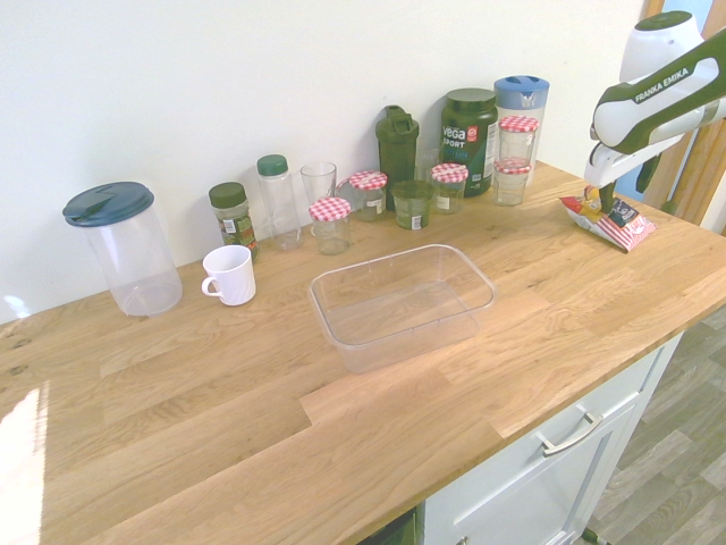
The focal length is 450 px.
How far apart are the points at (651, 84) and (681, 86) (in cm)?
4.1
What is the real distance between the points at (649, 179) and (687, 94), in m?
0.407
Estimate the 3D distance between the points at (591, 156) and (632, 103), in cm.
18.1
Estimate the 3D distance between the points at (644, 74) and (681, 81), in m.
0.185
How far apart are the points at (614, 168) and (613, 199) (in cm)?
9.0
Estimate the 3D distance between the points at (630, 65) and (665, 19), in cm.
6.6
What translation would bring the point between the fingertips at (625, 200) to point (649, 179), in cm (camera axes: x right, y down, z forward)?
3.0, -3.5, -2.7
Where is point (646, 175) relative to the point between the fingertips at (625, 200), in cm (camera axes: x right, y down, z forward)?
2.5, -4.4, -2.5
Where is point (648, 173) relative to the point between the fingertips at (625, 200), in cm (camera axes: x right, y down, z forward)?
2.4, -4.6, -3.3
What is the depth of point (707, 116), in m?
0.607
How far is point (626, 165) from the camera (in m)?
0.790
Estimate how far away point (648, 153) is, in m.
0.797
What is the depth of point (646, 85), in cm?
55.5
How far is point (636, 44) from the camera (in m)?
0.650
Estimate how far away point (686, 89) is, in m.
0.504
